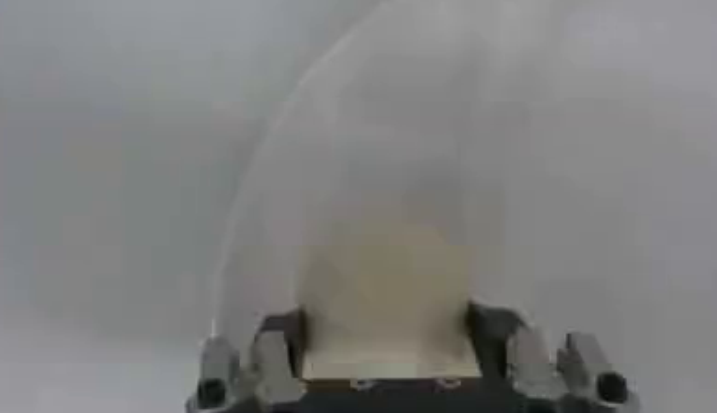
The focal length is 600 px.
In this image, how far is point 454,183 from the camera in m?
0.26

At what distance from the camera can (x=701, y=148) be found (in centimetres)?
26.6

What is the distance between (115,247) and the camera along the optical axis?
0.25m

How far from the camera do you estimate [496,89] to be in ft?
0.86

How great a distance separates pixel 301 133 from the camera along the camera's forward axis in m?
0.24

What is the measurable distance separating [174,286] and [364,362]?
0.10m

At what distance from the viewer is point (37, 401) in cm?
24.6

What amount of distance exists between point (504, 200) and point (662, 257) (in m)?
0.07

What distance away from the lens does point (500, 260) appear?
0.854 feet

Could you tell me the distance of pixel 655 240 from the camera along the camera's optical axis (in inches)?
10.44

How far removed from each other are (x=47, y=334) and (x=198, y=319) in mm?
62

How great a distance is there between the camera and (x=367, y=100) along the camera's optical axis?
24.9cm

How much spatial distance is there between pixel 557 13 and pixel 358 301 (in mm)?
157

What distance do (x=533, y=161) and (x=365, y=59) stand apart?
3.40 inches

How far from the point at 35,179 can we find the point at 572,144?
233mm

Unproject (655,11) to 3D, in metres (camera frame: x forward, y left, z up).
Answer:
(0.258, -0.130, 0.085)

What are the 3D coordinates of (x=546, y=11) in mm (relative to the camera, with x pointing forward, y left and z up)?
(257, -82, 85)

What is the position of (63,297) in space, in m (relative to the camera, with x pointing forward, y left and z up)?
(0.251, 0.122, -0.038)
